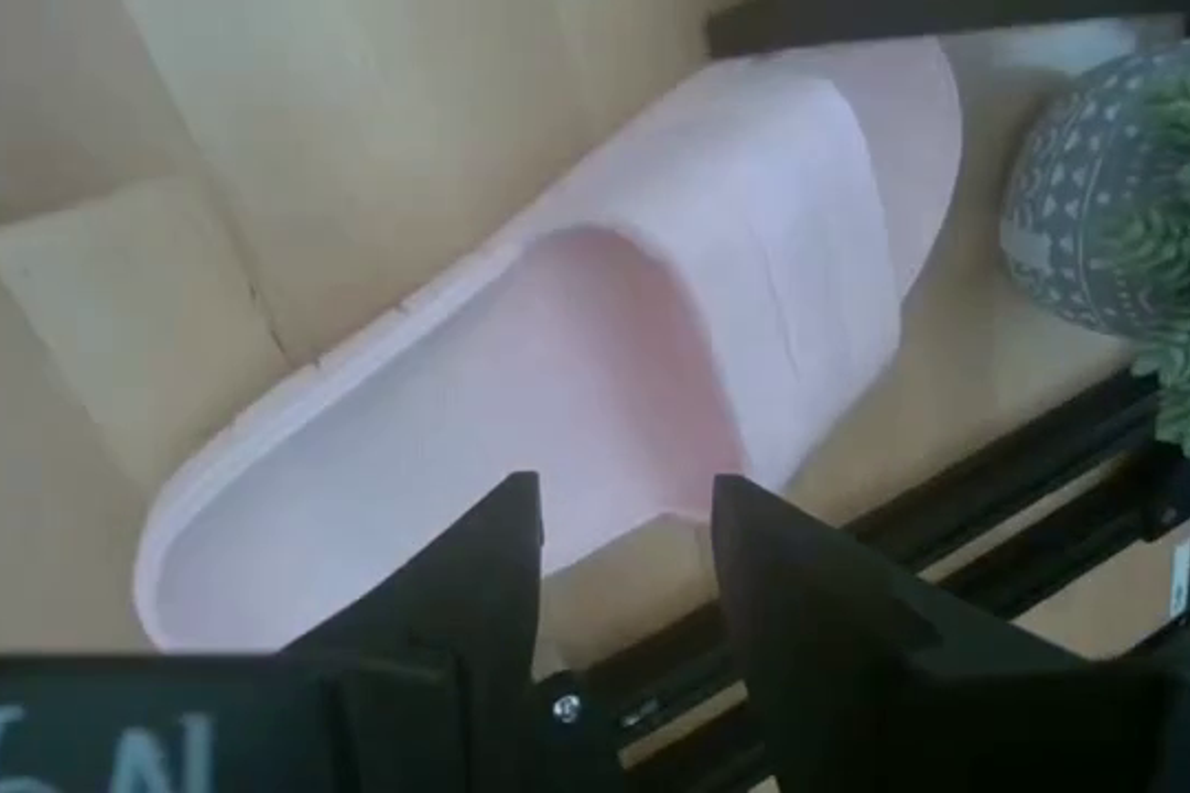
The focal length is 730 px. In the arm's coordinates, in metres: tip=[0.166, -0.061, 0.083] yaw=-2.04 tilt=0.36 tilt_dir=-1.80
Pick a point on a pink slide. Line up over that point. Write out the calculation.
Pink slide: pixel (554, 342)
Spot straight below the gripper: (499, 386)
Offset right in the picture ≈ 0.013 m
Offset up in the picture ≈ 0.011 m
Picture right, in the arm's axes = (cos(yaw), sin(yaw)) = (cos(-2.04), sin(-2.04)) = (-0.452, -0.892)
Picture up, in the arm's axes = (-sin(yaw), cos(yaw)) = (0.892, -0.452)
Move = offset right × picture right + offset up × picture up = 0.013 × (-0.452, -0.892) + 0.011 × (0.892, -0.452) = (0.004, -0.017) m
Target = tip + move = (0.166, -0.061) + (0.004, -0.017) = (0.170, -0.078) m
Length of the move = √(0.004² + (-0.017)²) = 0.017 m
Lined up before the move (within 0.02 m)? 0.017 < 0.02, so yes
